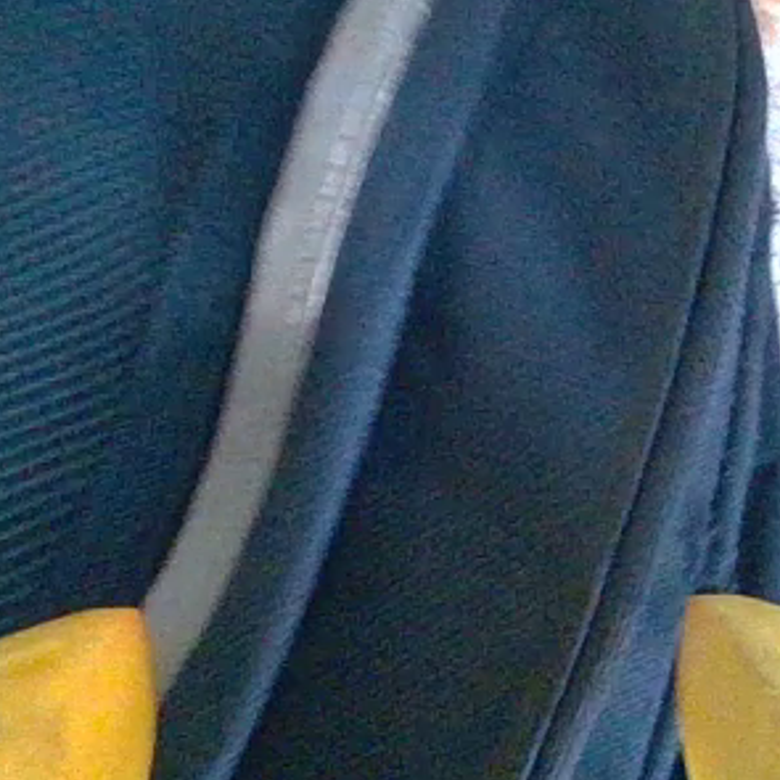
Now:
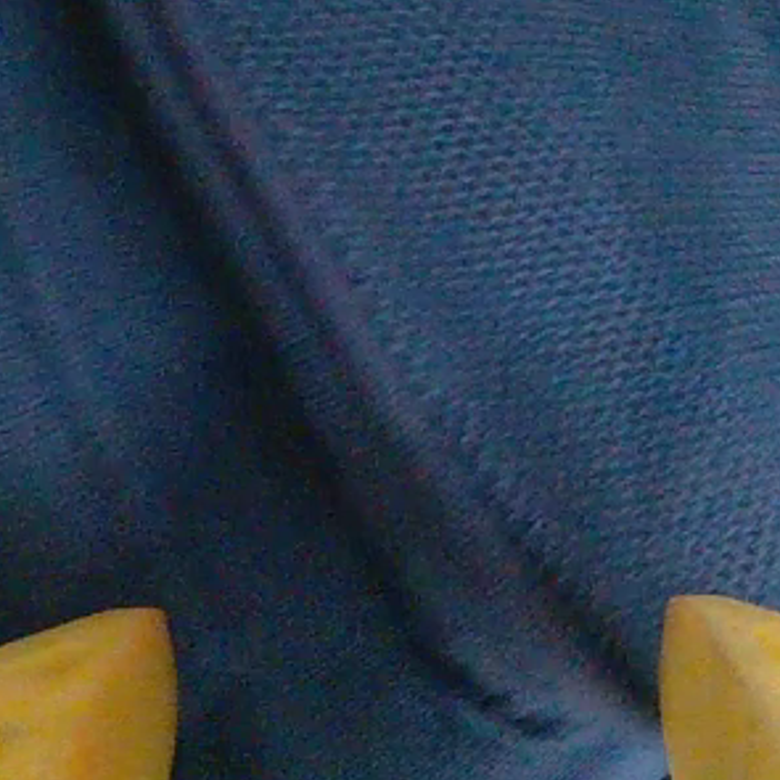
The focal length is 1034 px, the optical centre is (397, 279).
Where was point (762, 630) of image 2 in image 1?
on the gripper
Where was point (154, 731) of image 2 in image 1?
on the gripper
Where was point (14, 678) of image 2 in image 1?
on the gripper
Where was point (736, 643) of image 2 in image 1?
on the gripper
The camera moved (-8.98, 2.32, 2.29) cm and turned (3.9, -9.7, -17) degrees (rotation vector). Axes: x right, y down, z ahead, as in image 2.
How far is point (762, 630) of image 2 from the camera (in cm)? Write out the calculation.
In image 1: it moves with the camera, so can't triangulate
Depth by eye ≈ 8.2 cm
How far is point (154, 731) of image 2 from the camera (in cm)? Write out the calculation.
In image 1: it moves with the camera, so can't triangulate
Depth by eye ≈ 8.8 cm
